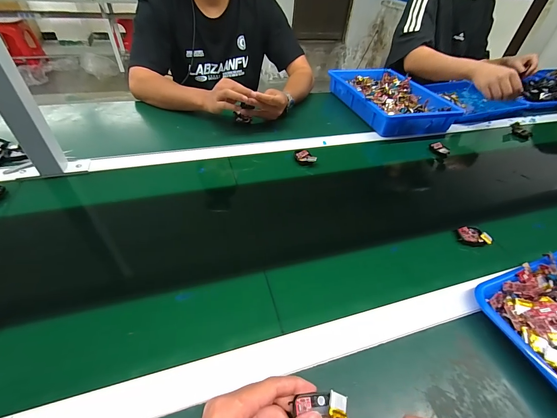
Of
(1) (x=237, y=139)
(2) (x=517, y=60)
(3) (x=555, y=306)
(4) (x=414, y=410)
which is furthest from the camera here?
(2) (x=517, y=60)

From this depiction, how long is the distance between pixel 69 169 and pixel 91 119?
220 millimetres

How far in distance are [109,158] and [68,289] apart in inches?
30.17

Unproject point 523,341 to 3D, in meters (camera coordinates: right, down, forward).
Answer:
(0.288, 0.156, 0.320)

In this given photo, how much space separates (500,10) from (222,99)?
6.507 ft

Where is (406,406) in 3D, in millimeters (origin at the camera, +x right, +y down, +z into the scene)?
(137, 212, 291)

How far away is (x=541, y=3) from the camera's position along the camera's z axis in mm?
1458

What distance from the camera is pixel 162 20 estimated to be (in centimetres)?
75.4

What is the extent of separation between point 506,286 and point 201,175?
54.4 cm

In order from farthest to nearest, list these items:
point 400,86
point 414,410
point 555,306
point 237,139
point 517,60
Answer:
point 517,60
point 400,86
point 237,139
point 555,306
point 414,410

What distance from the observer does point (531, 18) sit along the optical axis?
1.52m

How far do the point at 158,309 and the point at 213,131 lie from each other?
1.565ft

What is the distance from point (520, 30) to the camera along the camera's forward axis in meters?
1.58

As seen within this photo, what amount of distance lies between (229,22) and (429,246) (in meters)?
0.83

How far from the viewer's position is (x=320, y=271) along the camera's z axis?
17.49 inches

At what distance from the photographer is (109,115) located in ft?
2.27

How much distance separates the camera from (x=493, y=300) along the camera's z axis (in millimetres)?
376

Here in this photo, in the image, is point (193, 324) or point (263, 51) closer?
point (193, 324)

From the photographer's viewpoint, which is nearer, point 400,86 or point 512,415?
point 512,415

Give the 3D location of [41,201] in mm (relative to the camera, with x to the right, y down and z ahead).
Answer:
(-439, -14, 504)

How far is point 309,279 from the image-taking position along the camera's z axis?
43.0 centimetres

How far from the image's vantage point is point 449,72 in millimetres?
823
